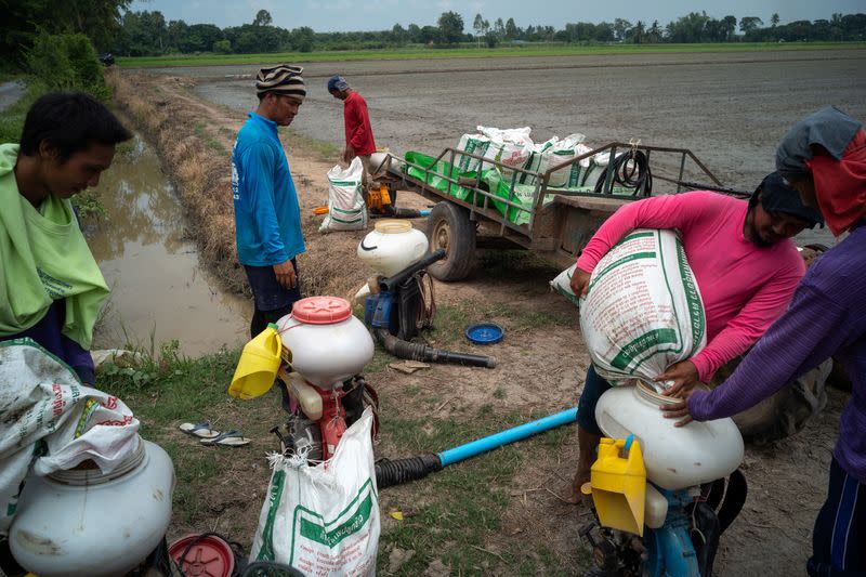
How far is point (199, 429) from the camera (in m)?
3.48
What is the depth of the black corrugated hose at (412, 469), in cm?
302.9
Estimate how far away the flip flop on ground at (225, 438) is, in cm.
338.2
